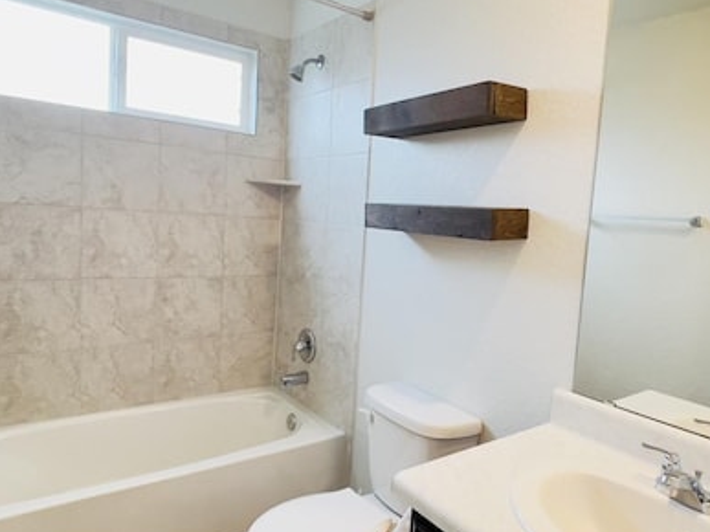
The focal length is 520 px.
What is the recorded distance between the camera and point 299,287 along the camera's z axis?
276 cm

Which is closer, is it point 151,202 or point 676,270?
point 676,270

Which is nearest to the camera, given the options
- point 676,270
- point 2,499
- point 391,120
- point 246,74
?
point 676,270

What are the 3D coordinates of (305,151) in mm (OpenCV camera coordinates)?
(-239, -585, 2716)

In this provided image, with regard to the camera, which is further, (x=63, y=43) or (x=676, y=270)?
(x=63, y=43)

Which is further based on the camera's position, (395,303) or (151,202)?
(151,202)

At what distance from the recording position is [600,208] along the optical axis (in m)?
1.36

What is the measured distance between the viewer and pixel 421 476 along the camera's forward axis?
113 centimetres

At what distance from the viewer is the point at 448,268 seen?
1846 mm

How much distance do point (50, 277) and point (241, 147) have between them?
1048 millimetres

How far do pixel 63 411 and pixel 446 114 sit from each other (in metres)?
2.16

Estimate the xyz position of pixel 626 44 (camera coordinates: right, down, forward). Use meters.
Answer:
(0.72, -0.58, 1.31)

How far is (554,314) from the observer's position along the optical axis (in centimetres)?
147

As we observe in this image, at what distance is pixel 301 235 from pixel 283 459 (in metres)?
1.09

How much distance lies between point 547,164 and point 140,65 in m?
2.01

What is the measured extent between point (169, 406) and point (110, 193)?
41.8 inches

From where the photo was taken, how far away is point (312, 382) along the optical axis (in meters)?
2.65

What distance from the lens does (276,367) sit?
2985 millimetres

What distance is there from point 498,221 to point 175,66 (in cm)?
195

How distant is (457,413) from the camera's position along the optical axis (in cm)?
176

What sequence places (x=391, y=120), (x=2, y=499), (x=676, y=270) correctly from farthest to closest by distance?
(x=2, y=499) → (x=391, y=120) → (x=676, y=270)

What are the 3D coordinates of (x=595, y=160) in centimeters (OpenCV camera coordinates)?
(66, -29, 136)

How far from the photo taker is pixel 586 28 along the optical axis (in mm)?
1372
